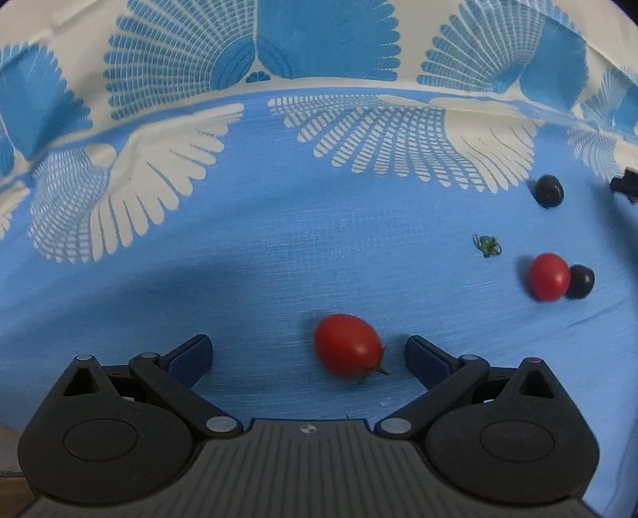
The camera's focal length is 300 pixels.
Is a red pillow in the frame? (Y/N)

N

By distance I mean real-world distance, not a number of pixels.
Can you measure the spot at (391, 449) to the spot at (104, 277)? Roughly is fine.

Measured point to point, the spot at (391, 449) and the spot at (104, 277) are 20 cm apart.

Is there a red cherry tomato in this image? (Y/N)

Y

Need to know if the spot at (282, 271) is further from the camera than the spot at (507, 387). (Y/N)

Y

